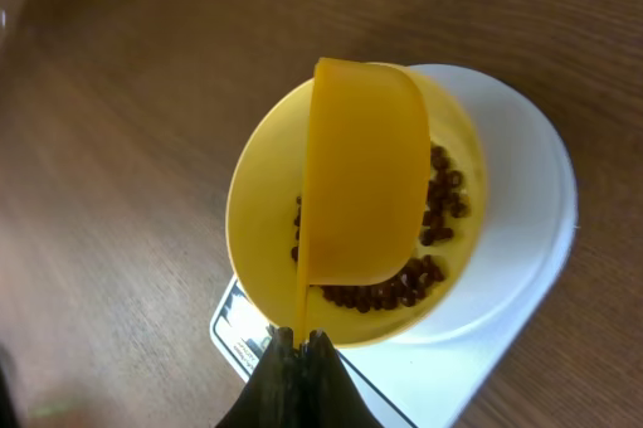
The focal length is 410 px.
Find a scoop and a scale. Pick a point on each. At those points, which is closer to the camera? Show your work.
Scoop: at (366, 165), depth ~ 10.2 cm
Scale: at (419, 371), depth ~ 19.2 cm
Compare the depths: 10.2 < 19.2
Closer to the camera: scoop
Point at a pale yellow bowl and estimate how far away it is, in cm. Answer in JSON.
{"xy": [266, 181], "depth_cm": 21.3}
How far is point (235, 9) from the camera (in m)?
0.380
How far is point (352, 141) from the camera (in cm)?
10.3
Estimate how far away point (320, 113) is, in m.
0.104
